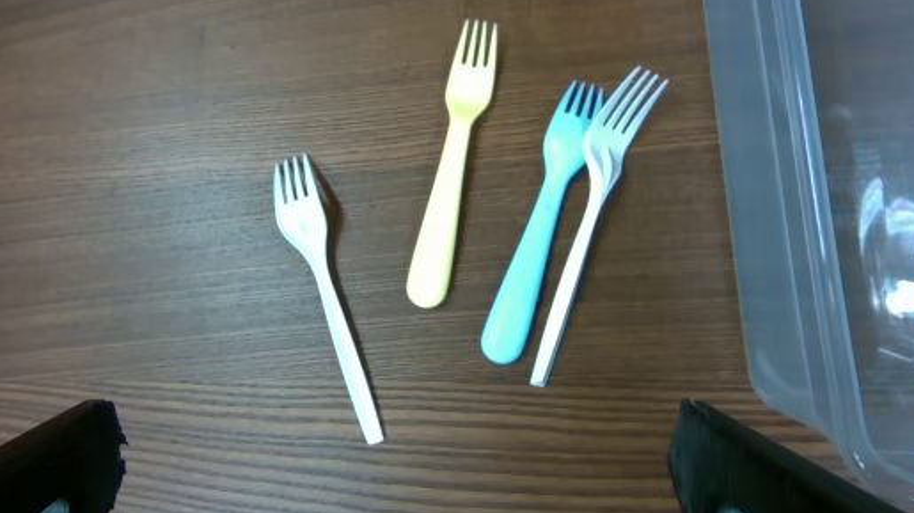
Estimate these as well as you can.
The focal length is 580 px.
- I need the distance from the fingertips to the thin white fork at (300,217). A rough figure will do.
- 24 cm
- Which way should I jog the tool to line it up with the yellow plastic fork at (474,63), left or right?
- Right
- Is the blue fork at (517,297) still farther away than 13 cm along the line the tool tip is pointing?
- Yes
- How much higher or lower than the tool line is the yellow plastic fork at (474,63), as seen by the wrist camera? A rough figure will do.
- 1 cm up
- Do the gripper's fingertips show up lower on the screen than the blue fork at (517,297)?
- Yes
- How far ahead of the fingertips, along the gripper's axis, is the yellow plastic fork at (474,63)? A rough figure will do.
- 26 cm
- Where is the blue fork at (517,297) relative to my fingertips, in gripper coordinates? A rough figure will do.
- 6 cm right / 10 cm down / 19 cm forward
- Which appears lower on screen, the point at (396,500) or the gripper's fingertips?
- The point at (396,500)
